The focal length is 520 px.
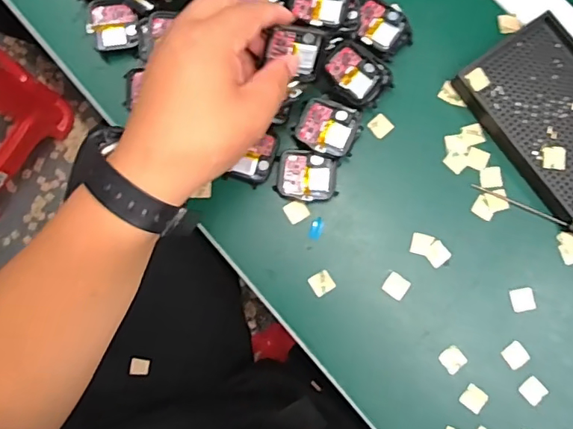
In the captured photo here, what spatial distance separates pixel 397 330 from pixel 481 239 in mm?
93

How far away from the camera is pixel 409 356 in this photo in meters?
0.383

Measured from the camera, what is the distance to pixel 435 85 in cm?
40.0

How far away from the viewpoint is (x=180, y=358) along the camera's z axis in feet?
1.660

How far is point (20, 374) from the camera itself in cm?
31.4

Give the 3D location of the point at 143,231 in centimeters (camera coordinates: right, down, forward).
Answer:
(-8.6, 0.9, 31.6)

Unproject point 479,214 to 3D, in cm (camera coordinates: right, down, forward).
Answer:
(14.8, -0.1, 38.9)

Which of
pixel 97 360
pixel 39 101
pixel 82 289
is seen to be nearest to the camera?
pixel 82 289

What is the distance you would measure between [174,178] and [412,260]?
193 mm

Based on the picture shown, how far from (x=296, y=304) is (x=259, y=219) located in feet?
0.225

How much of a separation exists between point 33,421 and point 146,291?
16.5 centimetres

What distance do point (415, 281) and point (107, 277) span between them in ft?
0.709

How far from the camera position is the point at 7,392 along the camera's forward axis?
31.4cm

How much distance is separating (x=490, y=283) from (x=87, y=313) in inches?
10.99

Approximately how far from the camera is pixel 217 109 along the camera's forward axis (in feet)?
0.944

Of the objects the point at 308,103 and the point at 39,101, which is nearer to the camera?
the point at 308,103

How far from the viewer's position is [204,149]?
290 millimetres

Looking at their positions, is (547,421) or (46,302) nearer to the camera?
(46,302)

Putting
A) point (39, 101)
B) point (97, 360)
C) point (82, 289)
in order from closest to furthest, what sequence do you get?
1. point (82, 289)
2. point (97, 360)
3. point (39, 101)

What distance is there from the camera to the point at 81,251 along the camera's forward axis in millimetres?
302

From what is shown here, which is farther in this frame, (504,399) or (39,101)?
(39,101)

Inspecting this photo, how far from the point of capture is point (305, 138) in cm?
38.2

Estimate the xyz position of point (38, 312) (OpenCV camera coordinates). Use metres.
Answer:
(-0.142, 0.055, 0.307)
